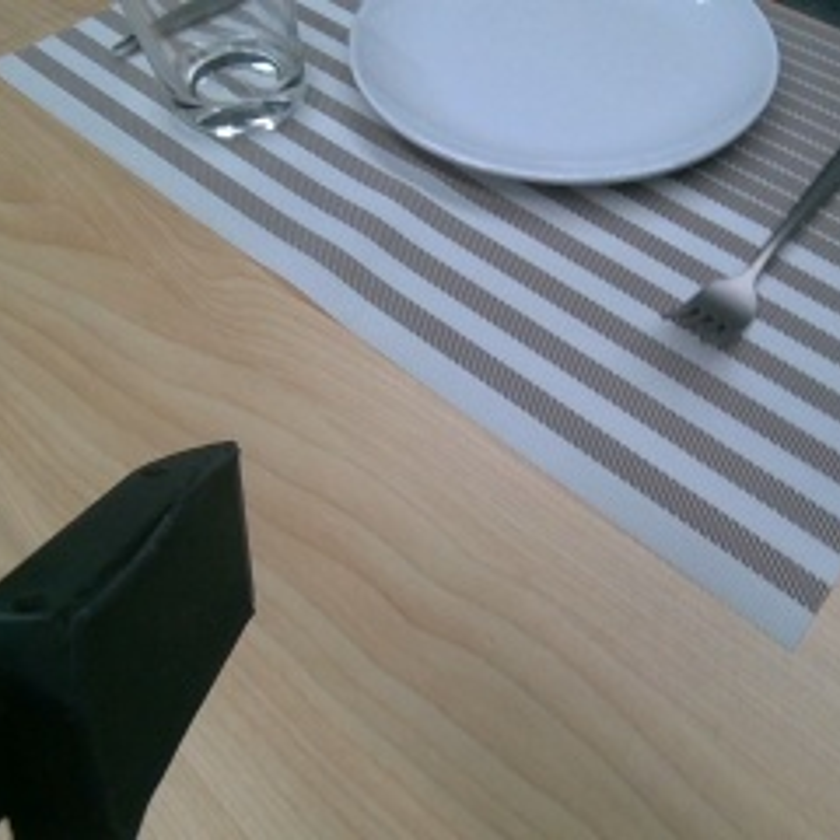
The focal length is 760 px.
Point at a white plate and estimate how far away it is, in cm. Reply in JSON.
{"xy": [558, 92], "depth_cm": 35.4}
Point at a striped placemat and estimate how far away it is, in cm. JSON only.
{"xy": [505, 281], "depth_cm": 30.1}
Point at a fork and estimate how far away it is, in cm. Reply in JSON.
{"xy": [719, 313], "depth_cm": 28.6}
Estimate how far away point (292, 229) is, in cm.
31.5
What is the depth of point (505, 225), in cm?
31.7
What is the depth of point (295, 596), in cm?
23.4
